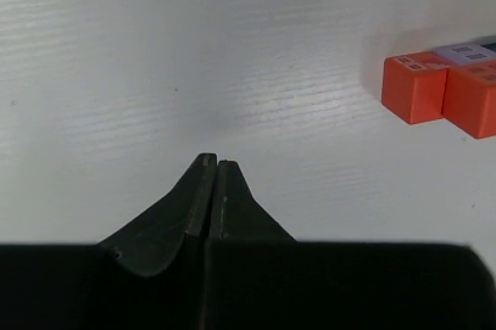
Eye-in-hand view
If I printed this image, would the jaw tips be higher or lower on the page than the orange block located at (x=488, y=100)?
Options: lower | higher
lower
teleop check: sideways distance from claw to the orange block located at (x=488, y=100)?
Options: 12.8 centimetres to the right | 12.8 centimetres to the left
12.8 centimetres to the right
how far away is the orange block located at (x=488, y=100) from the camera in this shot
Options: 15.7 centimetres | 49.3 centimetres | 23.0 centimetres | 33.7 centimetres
23.0 centimetres
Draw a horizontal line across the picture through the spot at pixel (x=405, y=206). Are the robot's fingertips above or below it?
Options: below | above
above
